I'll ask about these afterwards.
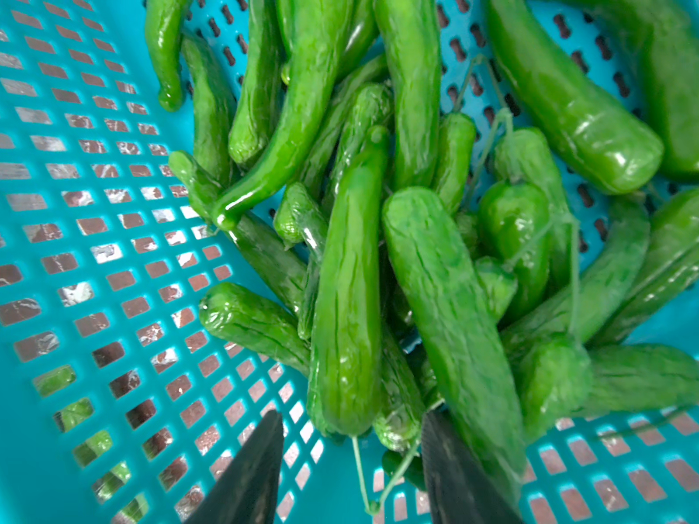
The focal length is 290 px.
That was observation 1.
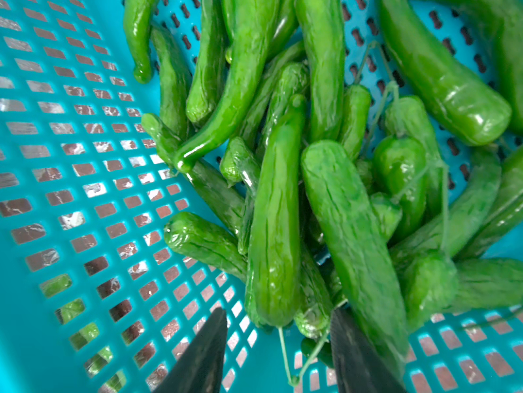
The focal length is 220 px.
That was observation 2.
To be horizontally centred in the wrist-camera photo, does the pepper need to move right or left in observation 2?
Left.
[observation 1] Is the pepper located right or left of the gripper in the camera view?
Right.
